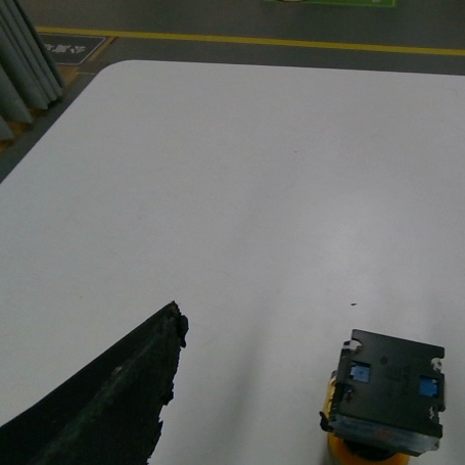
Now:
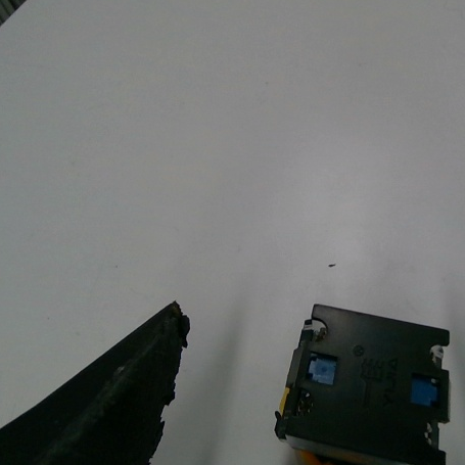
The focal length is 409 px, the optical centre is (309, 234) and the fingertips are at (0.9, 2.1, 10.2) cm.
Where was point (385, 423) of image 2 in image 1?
[403, 407]
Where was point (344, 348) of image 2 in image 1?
[375, 359]
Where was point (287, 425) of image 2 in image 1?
[338, 408]
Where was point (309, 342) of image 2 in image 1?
[350, 355]
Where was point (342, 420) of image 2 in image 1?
[374, 405]
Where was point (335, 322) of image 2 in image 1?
[368, 341]
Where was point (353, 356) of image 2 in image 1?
[380, 363]
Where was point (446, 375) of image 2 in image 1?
[442, 377]
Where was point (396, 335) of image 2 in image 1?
[408, 350]
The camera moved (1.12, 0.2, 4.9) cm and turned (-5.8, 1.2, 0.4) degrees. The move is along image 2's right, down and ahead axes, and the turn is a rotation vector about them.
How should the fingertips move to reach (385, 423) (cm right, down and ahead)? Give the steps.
Same point in image 1: (403, 407)
Lens distortion: small
Corrected for the turn = (403, 407) rotated by (5.8, -1.2, -0.4) degrees = (392, 359)
Parallax in y = 359 - 423 = -64 px
Pixels from centre = 359 - 234 = 125 px
Depth = (focal length × move down - pixels from centre × move ahead) / parallax = (409 × 0.2 - 125 × 4.9) / (-64) = (81.8 - 612.5) / (-64) = -530.7 / (-64) = 8.3 cm
Right of the camera = (x - centre x) × depth / focal length = (385 - 309) × 8.3 / 409 = 1.5 cm
Down from the camera = (y - centre y) × depth / focal length = (423 - 234) × 8.3 / 409 = 3.8 cm
Offset = (right, down, depth) - fingertips = (1.5, 3.8, 8.3) - (0.9, 2.1, 10.2) = (0.6, 1.7, -1.9) cm
Between the fingers? maybe
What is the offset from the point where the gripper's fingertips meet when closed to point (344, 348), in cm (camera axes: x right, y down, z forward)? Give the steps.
Same point in image 1: (375, 359)
Lens distortion: small
Corrected for the turn = (375, 359) rotated by (5.8, -1.2, -0.4) degrees = (365, 314)
Parallax in y = 314 - 348 = -34 px
Pixels from centre = 314 - 234 = 80 px
Depth = (focal length × move down - pixels from centre × move ahead) / parallax = (409 × 0.2 - 80 × 4.9) / (-34) = (81.8 - 392) / (-34) = -310.2 / (-34) = 9.1 cm
Right of the camera = (x - centre x) × depth / focal length = (344 - 309) × 9.1 / 409 = 0.8 cm
Down from the camera = (y - centre y) × depth / focal length = (348 - 234) × 9.1 / 409 = 2.5 cm
Offset = (right, down, depth) - fingertips = (0.8, 2.5, 9.1) - (0.9, 2.1, 10.2) = (-0.1, 0.4, -1.1) cm
Between the fingers? yes
